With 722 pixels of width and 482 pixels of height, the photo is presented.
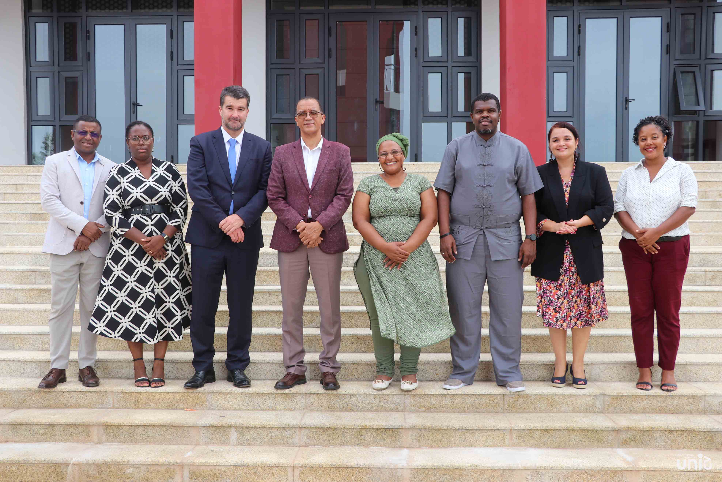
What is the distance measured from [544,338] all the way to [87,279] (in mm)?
3434

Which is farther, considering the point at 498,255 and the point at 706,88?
the point at 706,88

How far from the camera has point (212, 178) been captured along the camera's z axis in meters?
3.66

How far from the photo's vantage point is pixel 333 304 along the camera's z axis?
366 cm

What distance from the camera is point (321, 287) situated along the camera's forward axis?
3.64m

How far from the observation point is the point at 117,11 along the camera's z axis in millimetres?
9789

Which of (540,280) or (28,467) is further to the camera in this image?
(540,280)

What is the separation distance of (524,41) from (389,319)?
5358 mm

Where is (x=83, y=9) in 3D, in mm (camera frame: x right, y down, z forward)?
(-5194, -4342, 9742)

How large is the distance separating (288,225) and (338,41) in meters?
7.02

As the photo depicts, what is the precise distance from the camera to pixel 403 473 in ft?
9.86

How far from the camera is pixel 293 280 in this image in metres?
3.64

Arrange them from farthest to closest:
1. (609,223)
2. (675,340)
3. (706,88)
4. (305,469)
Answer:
(706,88)
(609,223)
(675,340)
(305,469)

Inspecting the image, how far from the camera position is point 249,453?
3.15 m

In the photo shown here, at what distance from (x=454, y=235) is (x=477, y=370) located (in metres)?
1.00

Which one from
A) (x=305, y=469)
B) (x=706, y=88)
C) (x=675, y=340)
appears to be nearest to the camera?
(x=305, y=469)

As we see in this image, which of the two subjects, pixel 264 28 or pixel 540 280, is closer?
pixel 540 280

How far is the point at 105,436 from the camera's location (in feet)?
10.9

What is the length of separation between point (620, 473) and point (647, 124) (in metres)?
2.30

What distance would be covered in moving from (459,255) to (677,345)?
159cm

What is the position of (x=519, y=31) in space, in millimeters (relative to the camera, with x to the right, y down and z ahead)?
(2203, -2894, 7203)

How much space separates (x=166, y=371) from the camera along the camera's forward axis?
3.87 meters

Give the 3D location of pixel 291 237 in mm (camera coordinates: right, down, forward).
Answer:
(-481, -23, 3592)
